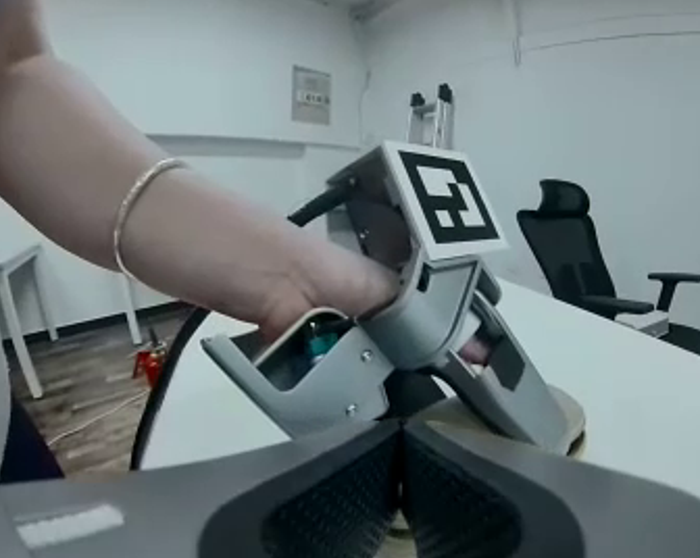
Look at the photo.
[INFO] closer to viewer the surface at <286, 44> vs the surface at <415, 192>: The surface at <415, 192>
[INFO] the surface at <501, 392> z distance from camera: 0.13 meters
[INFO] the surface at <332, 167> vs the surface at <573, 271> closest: The surface at <573, 271>
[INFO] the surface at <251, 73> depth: 2.39 meters
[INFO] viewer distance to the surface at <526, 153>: 1.93 meters
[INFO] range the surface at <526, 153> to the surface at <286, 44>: 2.30 meters
